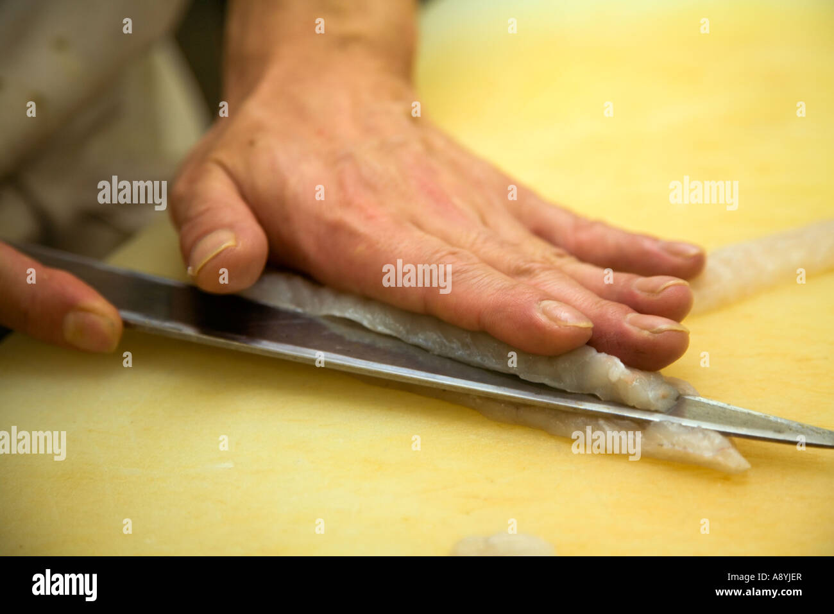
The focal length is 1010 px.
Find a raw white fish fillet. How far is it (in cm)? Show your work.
Position in the image: (530, 367)
Edge pixels: (258, 283), (747, 463)
Apparent size = sqrt((747 - 258)^2 + (463 - 283)^2) = 521 px
Real size ≈ 15.5 cm
Depth = focal length * real size / apparent size = 1010 * 15.5 / 521 = 30.0 cm
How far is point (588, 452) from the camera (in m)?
0.292
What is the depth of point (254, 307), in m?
0.346
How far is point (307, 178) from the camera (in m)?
0.371
